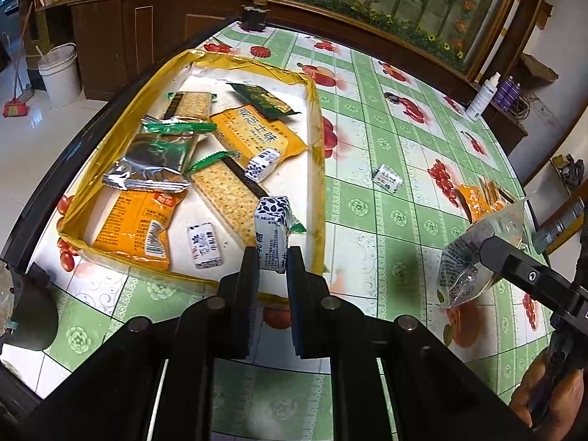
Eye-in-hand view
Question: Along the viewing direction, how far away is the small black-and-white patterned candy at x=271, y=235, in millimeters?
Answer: 112 mm.

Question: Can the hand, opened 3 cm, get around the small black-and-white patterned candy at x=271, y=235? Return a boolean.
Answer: True

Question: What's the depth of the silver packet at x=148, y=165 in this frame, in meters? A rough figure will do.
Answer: 0.19 m.

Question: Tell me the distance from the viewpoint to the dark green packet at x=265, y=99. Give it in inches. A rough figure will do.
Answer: 11 in.

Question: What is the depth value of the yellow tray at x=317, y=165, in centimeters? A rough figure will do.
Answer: 23 cm.

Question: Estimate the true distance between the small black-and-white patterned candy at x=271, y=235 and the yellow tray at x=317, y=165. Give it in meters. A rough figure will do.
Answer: 0.14 m.

